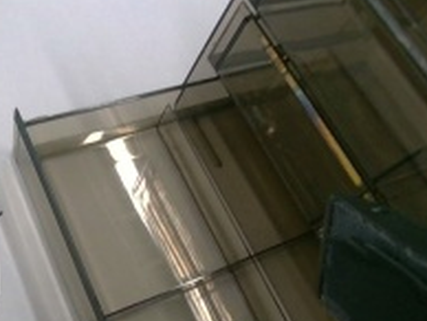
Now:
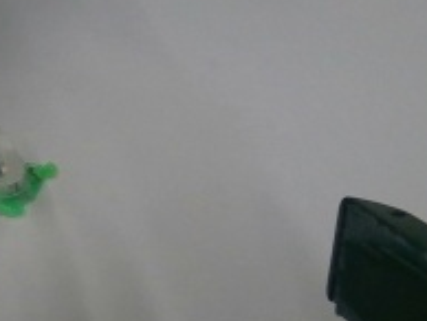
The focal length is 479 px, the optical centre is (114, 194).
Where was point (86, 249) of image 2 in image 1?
out of view
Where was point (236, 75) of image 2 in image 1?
out of view
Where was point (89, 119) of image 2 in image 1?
out of view
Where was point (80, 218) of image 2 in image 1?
out of view
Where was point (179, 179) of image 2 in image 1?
out of view
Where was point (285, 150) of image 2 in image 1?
out of view
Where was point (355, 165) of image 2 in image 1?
out of view
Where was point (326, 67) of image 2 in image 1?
out of view
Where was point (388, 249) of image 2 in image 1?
on the gripper
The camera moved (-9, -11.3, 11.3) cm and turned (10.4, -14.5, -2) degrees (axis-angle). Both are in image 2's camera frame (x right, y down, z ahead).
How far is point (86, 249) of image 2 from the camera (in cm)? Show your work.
Match in image 1: out of view, so can't triangulate
Depth by eye ≈ 16.5 cm
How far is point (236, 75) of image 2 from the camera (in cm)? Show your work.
Match in image 1: out of view, so can't triangulate
Depth by eye ≈ 22.2 cm
